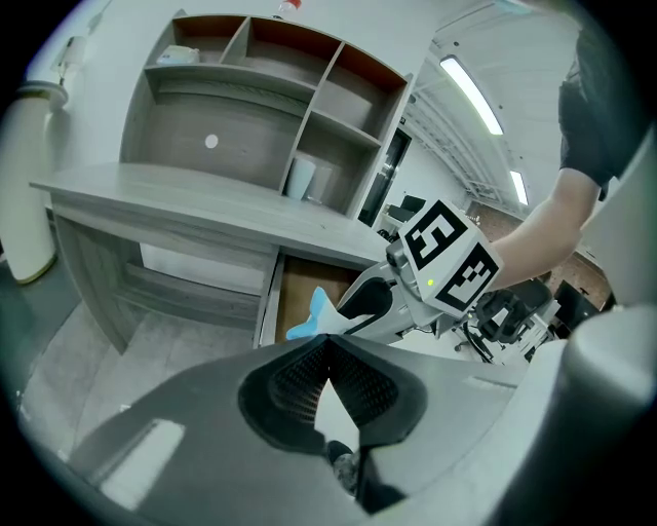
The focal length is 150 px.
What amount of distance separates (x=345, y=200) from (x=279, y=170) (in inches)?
10.91

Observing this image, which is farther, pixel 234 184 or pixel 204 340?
pixel 204 340

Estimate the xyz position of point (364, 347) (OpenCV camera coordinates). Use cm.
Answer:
(2.1, 5.2, 8.4)

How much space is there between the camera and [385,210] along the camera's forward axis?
345.2 cm

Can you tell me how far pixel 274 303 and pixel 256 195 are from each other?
0.867ft

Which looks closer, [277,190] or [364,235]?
[364,235]

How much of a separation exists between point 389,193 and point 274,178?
352.2cm

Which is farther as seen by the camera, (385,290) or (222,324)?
(222,324)

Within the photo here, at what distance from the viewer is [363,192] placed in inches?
20.07

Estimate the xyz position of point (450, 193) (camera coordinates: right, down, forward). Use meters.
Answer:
(3.520, -1.934, 3.632)

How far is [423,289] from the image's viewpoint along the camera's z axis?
0.352 feet

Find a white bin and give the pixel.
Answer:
(25, 185)

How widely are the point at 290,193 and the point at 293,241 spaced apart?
36.9 centimetres

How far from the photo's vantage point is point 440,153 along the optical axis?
278.5 cm

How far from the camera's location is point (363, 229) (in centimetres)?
45.9

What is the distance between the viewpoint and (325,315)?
173 millimetres

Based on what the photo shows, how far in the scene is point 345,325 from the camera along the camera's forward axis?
17.9 cm

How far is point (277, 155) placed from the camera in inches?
18.86
